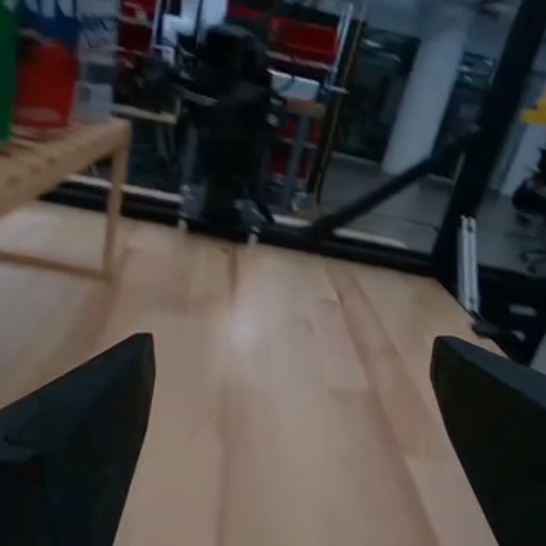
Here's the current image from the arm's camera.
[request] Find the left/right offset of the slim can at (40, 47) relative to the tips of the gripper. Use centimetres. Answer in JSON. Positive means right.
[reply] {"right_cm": -14.5}
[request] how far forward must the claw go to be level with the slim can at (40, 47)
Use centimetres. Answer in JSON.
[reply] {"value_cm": 23.0}
